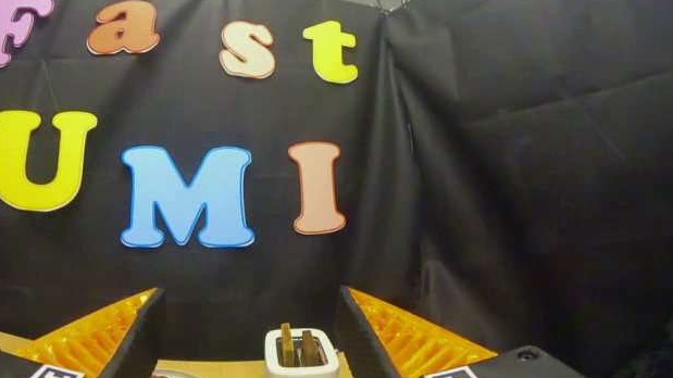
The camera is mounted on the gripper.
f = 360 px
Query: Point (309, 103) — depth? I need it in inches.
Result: 46.6 inches.
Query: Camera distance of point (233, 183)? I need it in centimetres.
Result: 99.5 centimetres.
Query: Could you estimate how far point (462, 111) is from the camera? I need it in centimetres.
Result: 105.6 centimetres.
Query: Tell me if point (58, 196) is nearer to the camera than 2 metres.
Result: Yes.
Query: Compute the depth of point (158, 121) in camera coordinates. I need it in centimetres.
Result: 92.0 centimetres.
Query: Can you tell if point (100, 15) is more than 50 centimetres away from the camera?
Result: Yes.
